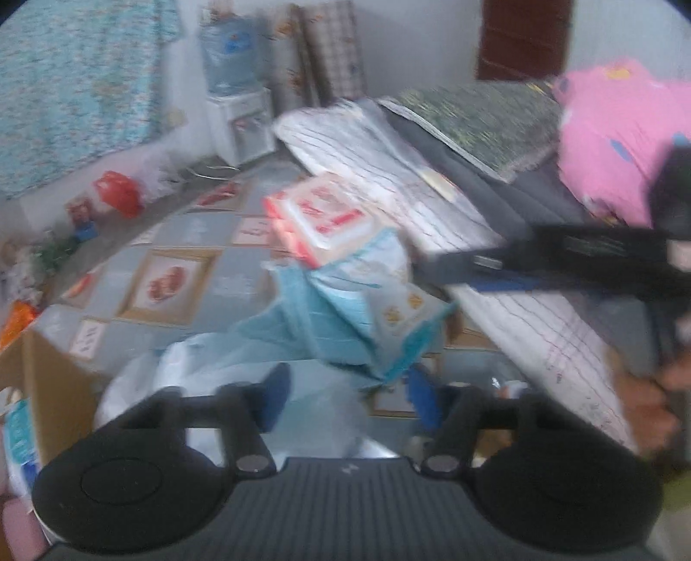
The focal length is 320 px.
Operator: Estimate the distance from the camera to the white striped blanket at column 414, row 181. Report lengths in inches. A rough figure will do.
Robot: 14
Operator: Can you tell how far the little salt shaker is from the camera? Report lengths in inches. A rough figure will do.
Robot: no little salt shaker in this image
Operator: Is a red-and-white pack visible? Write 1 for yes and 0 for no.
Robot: 1
